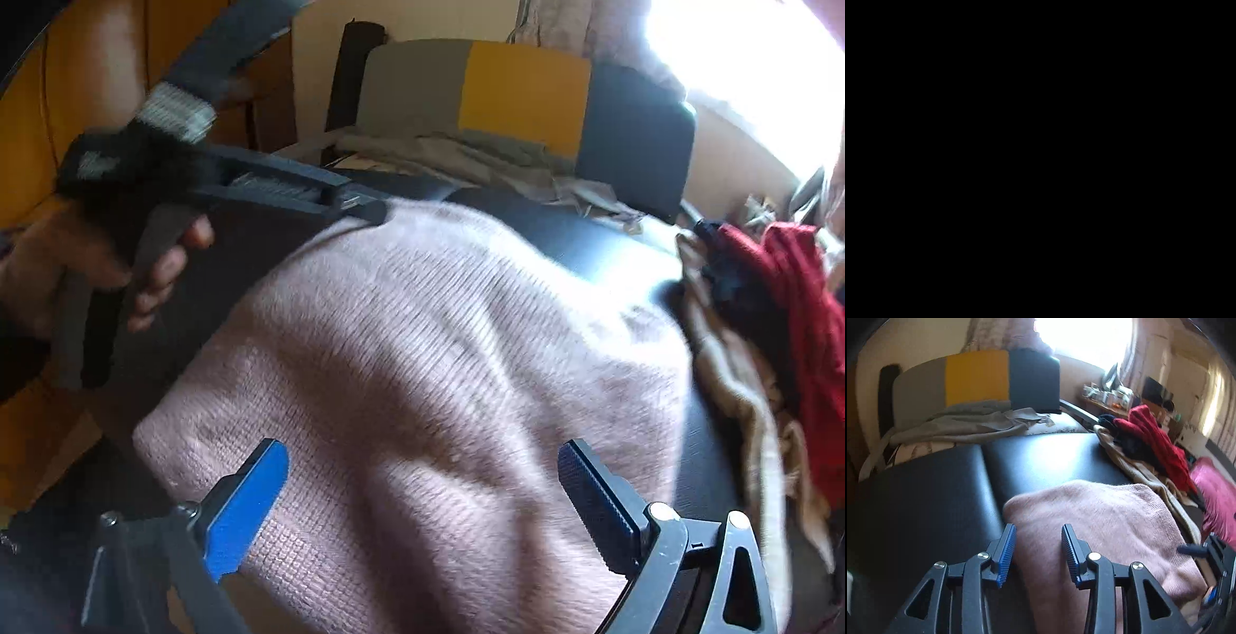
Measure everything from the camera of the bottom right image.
Is the gap between the camera and the black table seen at (x=944, y=483) smaller than 20 cm? Answer yes or no.
No
How far back from the lens is pixel (x=1046, y=449) (centimetres)? Use a full sentence.
The camera's distance to pixel (x=1046, y=449) comes out to 38.1 cm.
I'd like to know the distance between the black table seen at (x=944, y=483) and pixel (x=1041, y=408). Measure in centimetres. Use a full sentence.
Measured in 3D, the distance from the black table seen at (x=944, y=483) to pixel (x=1041, y=408) is 75.8 cm.
Are the camera and pixel (x=996, y=375) separated by more than 100 cm? Answer yes or no.
No
Give an estimate of the distance between pixel (x=984, y=401) and pixel (x=1054, y=459). Measure in centimetres. Use a full sentence.
The distance of pixel (x=984, y=401) from pixel (x=1054, y=459) is about 56.3 cm.
what's the real distance pixel (x=1046, y=449) to pixel (x=996, y=375)
Measure in centimetres. Use a full sentence.
The estimated distance from pixel (x=996, y=375) to pixel (x=1046, y=449) is 62.0 cm.
